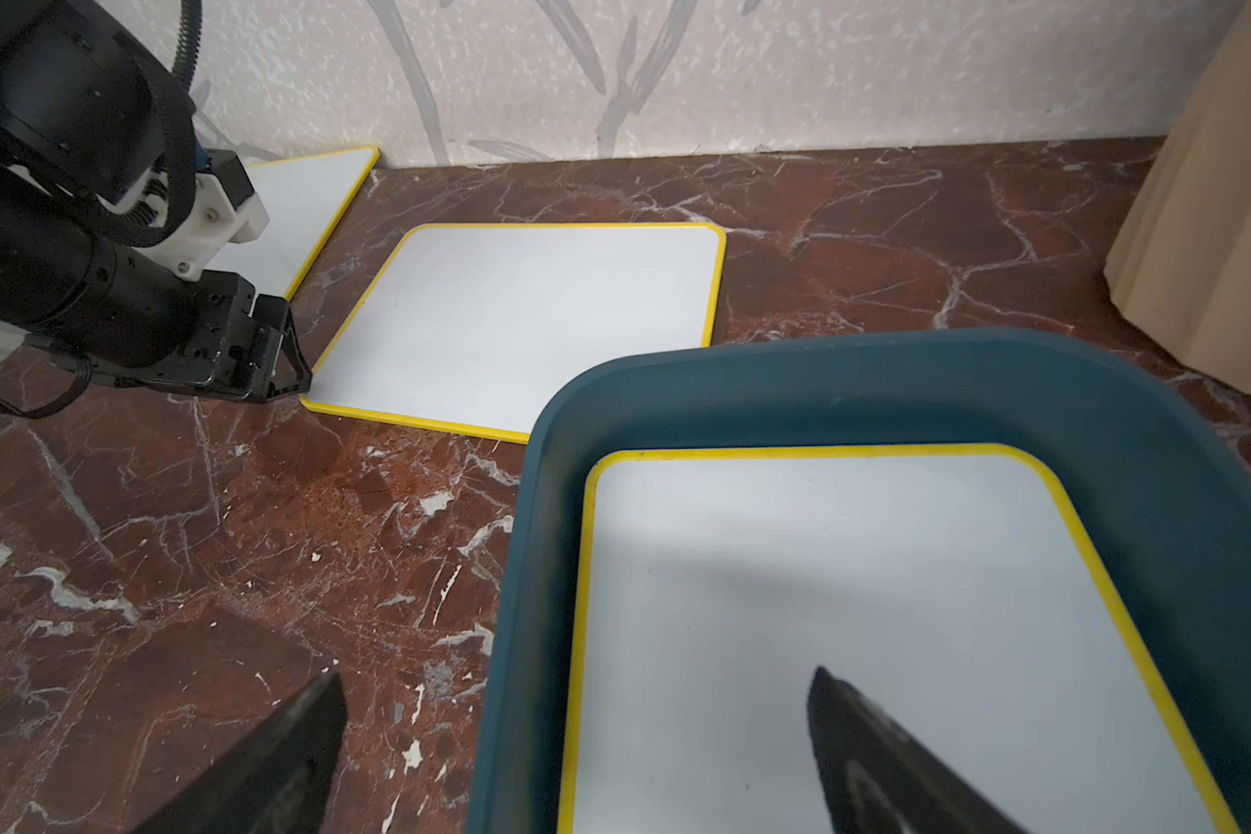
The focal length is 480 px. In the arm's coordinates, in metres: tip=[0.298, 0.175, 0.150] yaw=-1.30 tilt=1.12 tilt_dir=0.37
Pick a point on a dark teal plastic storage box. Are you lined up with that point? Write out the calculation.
Dark teal plastic storage box: pixel (864, 382)
Spot straight below the gripper: (634, 757)
Error right in the image ≈ 0.121 m
Error up in the image ≈ 0.138 m
Image right, in the arm's axes = (cos(yaw), sin(yaw)) = (cos(-1.30), sin(-1.30)) = (0.267, -0.964)
Image up, in the arm's axes = (-sin(yaw), cos(yaw)) = (0.964, 0.267)
Move = error right × image right + error up × image up = 0.121 × (0.267, -0.964) + 0.138 × (0.964, 0.267) = (0.165, -0.080) m
Goal = tip + move = (0.298, 0.175) + (0.165, -0.080) = (0.463, 0.095) m
Distance to move = √(0.165² + (-0.080)²) = 0.183 m
Lined up (within 0.02 m)? 0.183 ≥ 0.02, so no
